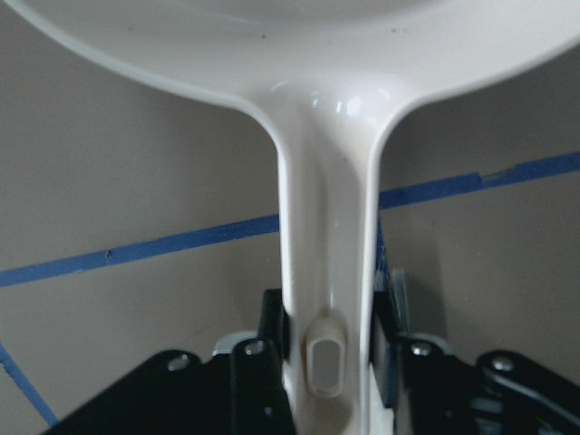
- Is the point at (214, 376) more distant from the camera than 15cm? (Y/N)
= N
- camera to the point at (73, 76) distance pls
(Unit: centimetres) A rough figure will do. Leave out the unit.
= 18
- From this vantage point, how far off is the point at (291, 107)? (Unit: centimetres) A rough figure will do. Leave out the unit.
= 15
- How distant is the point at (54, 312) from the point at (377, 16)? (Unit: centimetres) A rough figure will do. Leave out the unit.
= 22
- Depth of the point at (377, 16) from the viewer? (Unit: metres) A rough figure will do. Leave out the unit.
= 0.16
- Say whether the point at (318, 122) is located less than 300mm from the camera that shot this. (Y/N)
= Y
